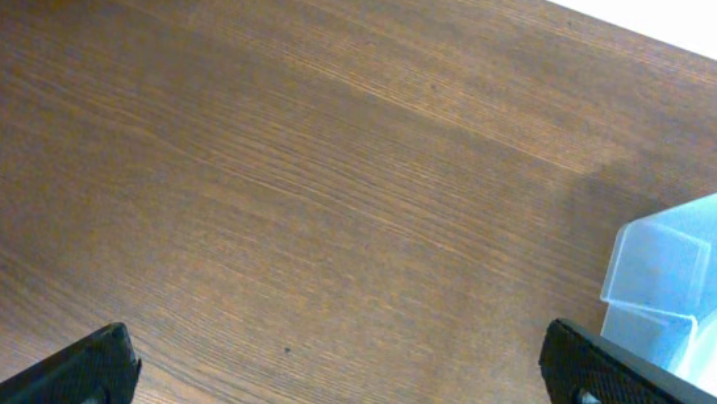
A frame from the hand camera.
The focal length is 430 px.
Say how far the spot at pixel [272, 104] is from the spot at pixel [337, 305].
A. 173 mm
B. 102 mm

A

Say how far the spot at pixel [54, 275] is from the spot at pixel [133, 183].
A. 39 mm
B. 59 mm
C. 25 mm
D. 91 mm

D

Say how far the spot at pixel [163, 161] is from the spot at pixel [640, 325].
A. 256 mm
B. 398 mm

B

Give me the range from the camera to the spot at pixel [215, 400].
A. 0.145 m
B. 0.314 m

B

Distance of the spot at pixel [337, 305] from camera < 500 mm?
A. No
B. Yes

B

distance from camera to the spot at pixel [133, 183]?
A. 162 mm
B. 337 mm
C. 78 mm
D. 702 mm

B

